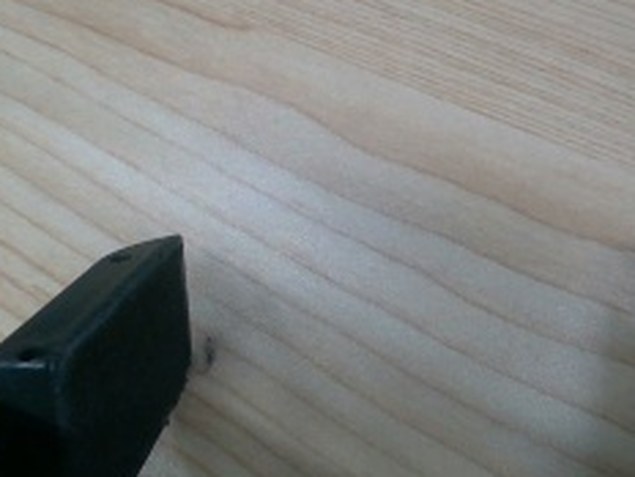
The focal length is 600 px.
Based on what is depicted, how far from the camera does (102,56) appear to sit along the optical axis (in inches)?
5.50

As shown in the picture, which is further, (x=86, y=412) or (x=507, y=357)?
(x=507, y=357)

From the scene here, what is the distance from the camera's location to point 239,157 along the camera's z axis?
12.4 cm

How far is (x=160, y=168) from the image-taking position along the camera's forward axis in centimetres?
12.4

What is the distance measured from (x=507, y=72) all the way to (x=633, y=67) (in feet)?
0.09

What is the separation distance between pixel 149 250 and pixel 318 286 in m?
0.03

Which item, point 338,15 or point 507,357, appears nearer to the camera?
point 507,357

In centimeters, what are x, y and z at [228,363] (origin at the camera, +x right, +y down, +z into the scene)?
(-1.5, 2.1, 10.4)

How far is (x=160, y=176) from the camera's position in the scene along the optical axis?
123 millimetres

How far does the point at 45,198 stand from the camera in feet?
0.40

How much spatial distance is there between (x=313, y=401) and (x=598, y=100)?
0.287ft

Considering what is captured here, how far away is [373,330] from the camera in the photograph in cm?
10.4

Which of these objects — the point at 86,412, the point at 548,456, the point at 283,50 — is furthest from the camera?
the point at 283,50

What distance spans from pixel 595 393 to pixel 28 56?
0.14 metres

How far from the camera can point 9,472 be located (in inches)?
2.53

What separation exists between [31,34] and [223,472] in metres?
0.11

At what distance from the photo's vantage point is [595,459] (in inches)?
3.60

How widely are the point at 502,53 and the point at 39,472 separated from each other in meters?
0.12

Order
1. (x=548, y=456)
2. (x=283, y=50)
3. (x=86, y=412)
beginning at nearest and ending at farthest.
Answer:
(x=86, y=412), (x=548, y=456), (x=283, y=50)

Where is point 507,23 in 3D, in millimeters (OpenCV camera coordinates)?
(45, -50, 136)

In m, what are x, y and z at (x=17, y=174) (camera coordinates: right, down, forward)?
(-0.060, -0.013, 0.126)

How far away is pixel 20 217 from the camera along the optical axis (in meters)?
0.12
